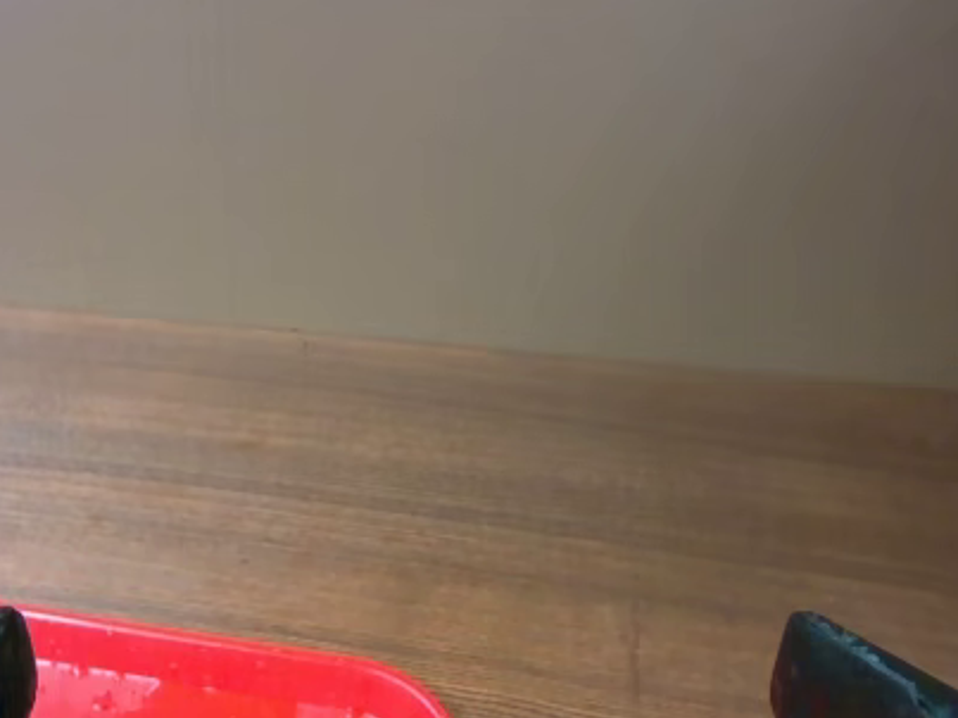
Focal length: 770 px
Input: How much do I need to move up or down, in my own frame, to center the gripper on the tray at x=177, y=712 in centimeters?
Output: 17.6 centimetres down
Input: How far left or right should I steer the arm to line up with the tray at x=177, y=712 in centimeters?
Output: 8.9 centimetres left
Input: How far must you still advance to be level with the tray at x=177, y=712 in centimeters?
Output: 14.2 centimetres
